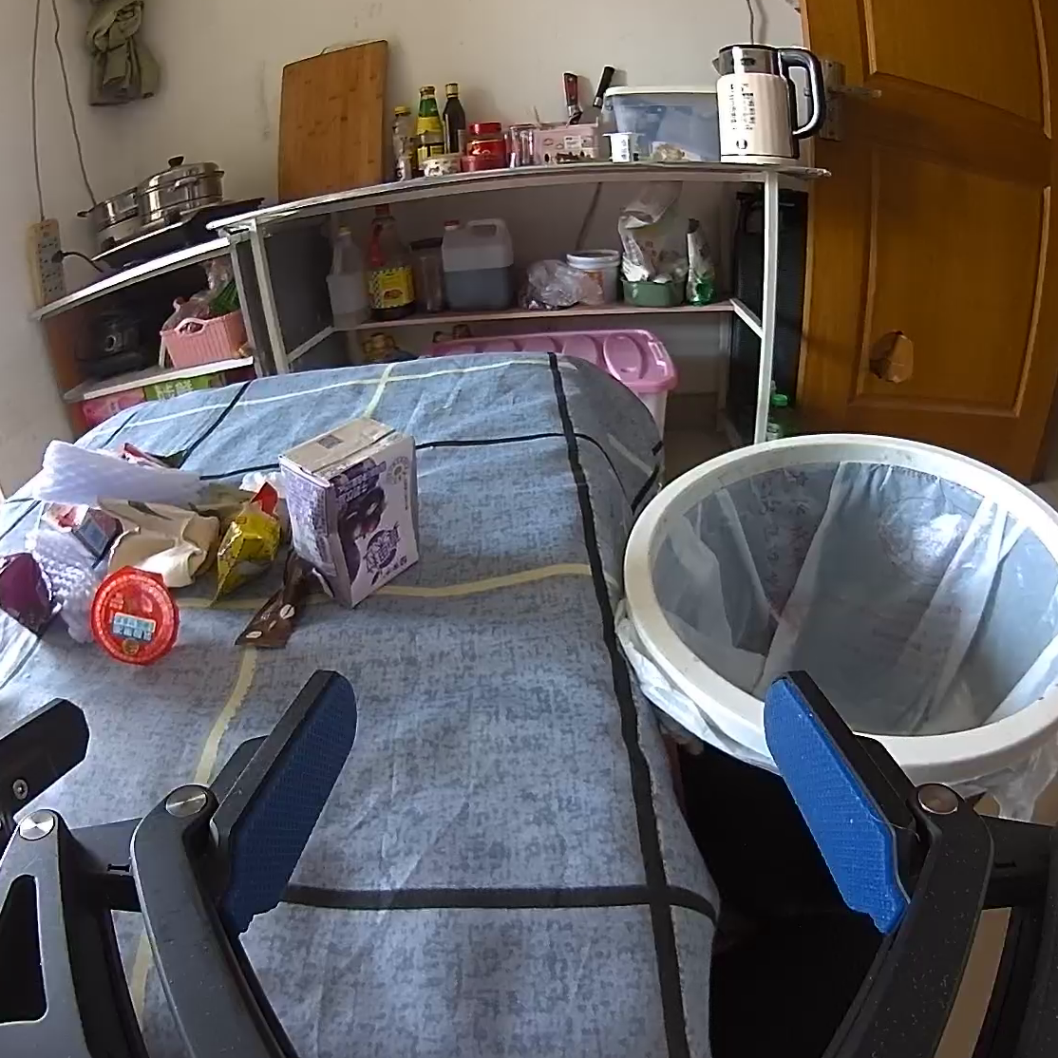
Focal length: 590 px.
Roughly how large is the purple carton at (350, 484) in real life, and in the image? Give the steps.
Real size: about 7.9 cm
Endpoints: (338, 426), (374, 593)
Size in the image = sqrt((374 - 338)^2 + (593 - 426)^2) = 171 px
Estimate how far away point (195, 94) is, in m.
1.08
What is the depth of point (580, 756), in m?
0.19
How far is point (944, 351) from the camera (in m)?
1.09
